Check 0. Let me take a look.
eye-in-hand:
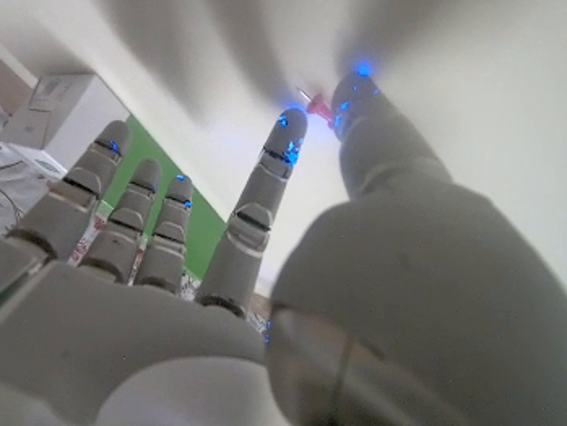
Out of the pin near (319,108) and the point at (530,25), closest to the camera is the point at (530,25).
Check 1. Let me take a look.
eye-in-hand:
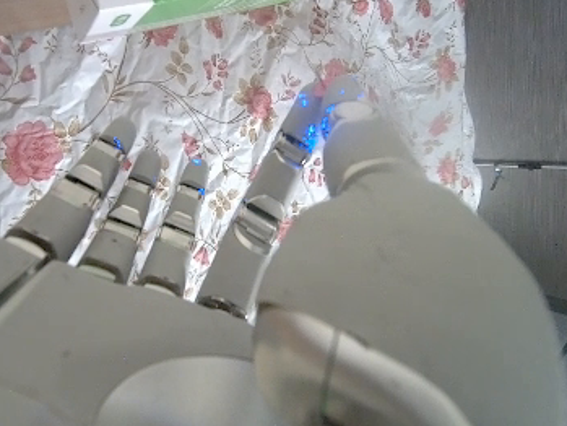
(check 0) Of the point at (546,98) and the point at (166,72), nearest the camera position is the point at (546,98).
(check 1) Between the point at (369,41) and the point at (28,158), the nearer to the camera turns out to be the point at (28,158).
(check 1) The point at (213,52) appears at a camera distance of 60.2 cm.
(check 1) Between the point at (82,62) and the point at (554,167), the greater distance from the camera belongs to the point at (554,167).
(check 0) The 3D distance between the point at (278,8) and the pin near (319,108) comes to 4.0 cm.
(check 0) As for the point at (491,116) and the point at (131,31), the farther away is the point at (131,31).
